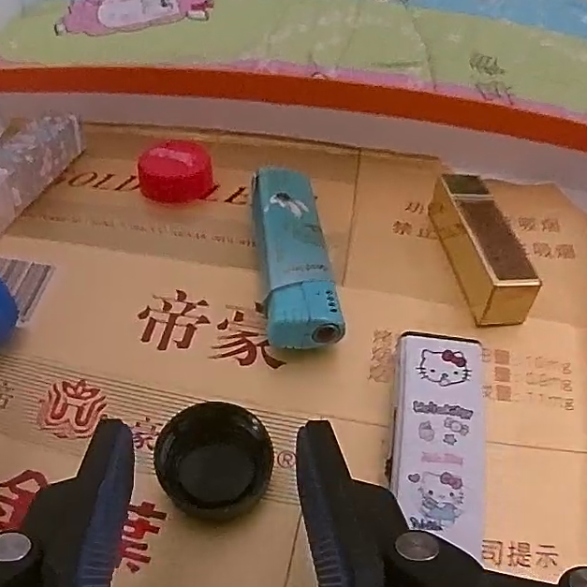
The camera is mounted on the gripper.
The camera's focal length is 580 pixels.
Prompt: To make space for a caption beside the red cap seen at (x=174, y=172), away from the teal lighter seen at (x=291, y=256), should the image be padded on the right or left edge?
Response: Left.

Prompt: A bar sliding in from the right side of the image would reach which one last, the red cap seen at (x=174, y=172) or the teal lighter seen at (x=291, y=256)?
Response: The red cap.

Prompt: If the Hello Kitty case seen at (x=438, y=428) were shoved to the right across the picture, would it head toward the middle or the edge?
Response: The edge.

